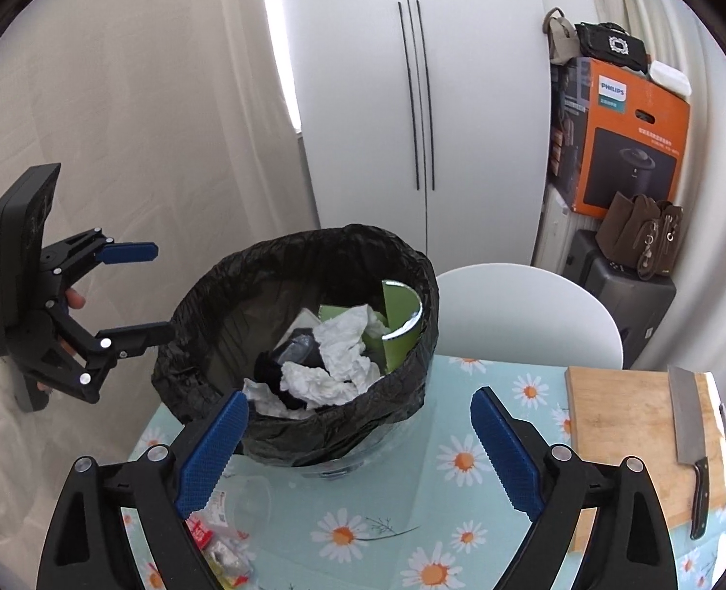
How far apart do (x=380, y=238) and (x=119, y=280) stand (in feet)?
1.802

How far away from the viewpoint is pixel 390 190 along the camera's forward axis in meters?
1.211

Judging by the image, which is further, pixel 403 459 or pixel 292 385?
pixel 403 459

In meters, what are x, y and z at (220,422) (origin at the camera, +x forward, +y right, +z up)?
(0.083, -0.047, -0.041)

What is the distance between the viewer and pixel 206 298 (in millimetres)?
290

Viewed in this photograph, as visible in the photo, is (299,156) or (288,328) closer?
(288,328)

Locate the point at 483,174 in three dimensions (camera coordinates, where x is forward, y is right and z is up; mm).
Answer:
(1046, 475, 476)

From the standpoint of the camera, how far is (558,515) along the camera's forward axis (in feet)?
0.140

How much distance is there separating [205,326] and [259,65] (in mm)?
993

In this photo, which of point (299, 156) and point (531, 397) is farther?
point (299, 156)

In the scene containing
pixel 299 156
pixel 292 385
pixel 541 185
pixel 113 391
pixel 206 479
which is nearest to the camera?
pixel 206 479

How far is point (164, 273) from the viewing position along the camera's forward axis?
0.596 metres

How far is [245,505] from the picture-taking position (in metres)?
0.265

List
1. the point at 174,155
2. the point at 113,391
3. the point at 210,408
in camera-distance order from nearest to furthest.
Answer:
the point at 210,408 < the point at 113,391 < the point at 174,155

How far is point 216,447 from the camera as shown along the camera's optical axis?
0.078 meters

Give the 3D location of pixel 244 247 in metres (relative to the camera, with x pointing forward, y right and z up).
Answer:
(0.887, -0.371, 0.153)

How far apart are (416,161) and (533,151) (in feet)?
1.553

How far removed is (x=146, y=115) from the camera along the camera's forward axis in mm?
449

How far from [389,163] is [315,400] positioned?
1081 mm

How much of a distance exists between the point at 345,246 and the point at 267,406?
0.194 m

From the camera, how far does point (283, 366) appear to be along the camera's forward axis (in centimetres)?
28.0

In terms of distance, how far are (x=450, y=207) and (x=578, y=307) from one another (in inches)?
35.20

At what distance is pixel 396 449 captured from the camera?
311 mm
